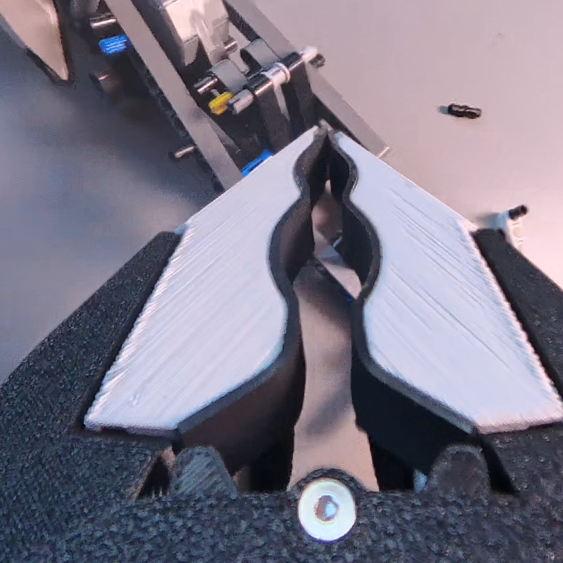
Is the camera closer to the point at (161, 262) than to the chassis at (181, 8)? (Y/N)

Y

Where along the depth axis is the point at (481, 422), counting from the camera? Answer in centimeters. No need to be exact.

7 centimeters

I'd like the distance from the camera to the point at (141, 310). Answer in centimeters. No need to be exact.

8 centimeters

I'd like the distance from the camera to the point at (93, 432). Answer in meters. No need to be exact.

0.07 meters

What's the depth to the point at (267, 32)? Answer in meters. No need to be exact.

0.16 meters

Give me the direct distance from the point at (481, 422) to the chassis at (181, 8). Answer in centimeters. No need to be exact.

15 centimeters

